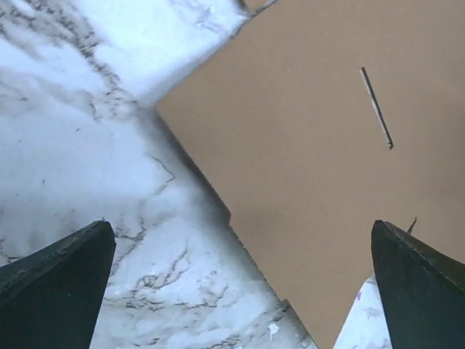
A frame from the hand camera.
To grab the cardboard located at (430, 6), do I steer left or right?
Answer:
right
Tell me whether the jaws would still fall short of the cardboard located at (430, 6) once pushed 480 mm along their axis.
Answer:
no
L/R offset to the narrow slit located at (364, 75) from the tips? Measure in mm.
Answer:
right by 69 mm
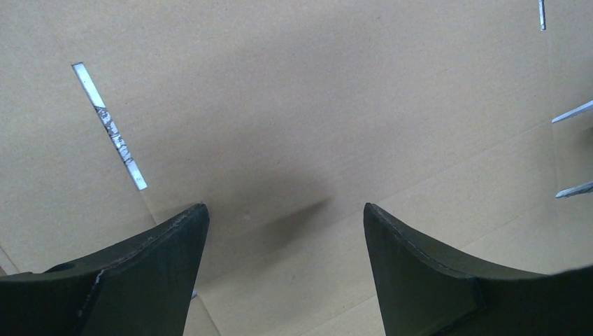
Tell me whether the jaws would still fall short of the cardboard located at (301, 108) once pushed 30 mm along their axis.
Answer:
yes
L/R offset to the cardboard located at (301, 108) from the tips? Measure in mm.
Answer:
right by 9 mm
